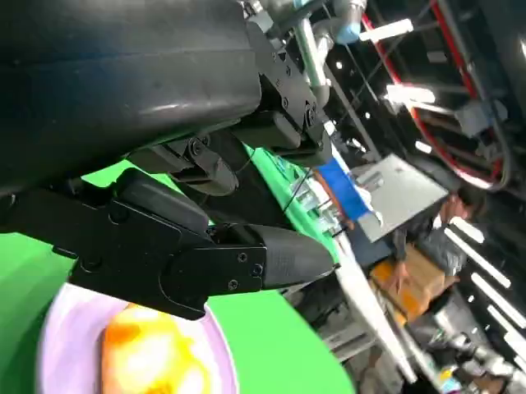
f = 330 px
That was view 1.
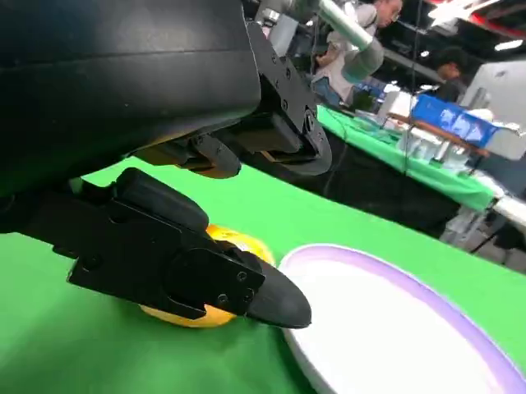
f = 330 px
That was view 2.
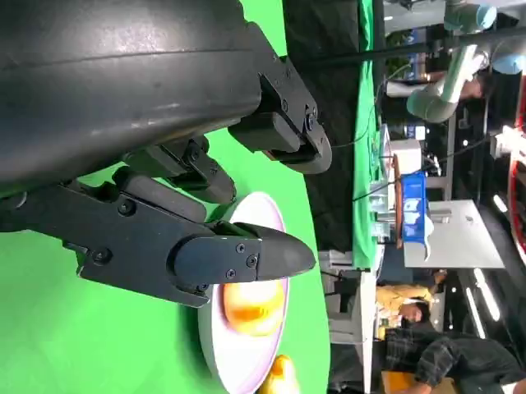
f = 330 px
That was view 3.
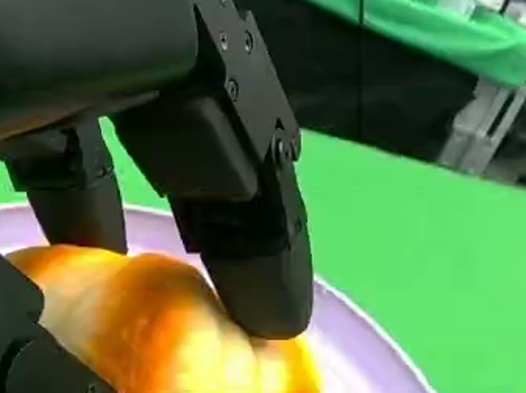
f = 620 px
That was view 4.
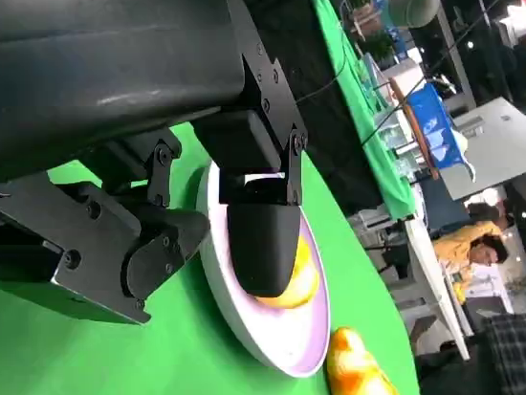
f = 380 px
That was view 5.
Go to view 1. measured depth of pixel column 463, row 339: 211 centimetres.
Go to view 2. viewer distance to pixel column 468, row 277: 45 centimetres.
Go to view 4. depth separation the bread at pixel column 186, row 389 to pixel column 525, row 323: 21 centimetres.
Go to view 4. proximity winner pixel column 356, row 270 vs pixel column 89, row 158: Pixel column 89, row 158.
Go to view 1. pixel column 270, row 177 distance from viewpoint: 93 centimetres.
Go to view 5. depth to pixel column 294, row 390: 30 centimetres.
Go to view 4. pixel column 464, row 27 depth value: 85 centimetres.
